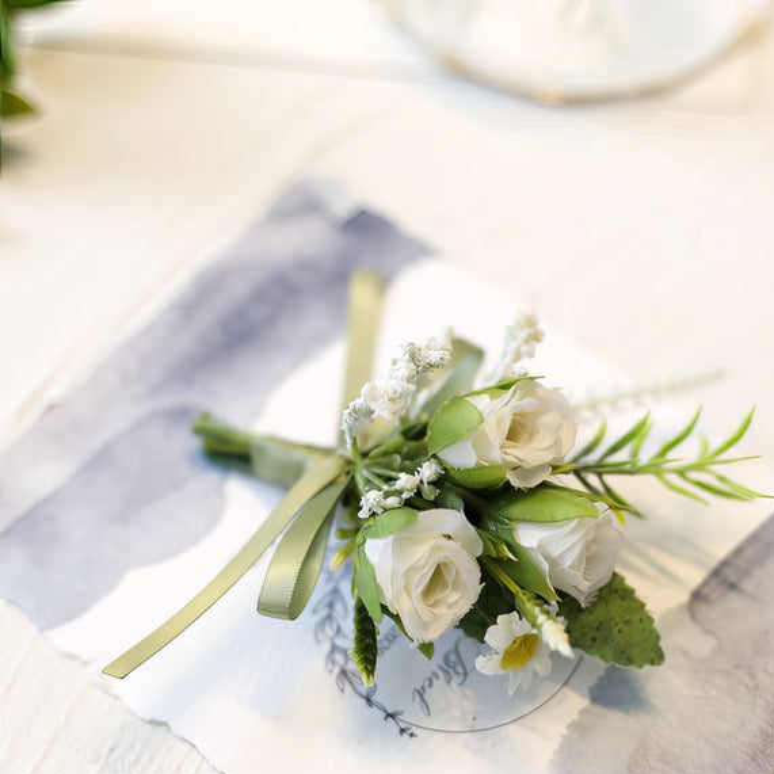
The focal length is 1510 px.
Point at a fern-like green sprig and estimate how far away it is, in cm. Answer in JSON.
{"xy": [662, 462], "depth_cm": 31.8}
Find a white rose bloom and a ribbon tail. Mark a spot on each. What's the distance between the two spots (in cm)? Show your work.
White rose bloom: pixel (518, 434), depth ≈ 29.1 cm
Ribbon tail: pixel (231, 568), depth ≈ 31.8 cm
Gap in the image plane ≈ 6.6 cm
Depth gap = 31.8 - 29.1 = 2.7 cm
Distance = √(gap in the image plane² + depth gap²) = √(6.6² + 2.7²) = 7.1 cm
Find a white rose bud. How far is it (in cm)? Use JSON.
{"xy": [429, 571], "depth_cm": 28.1}
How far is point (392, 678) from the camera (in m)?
0.323
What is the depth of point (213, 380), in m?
0.369
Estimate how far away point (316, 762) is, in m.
0.315
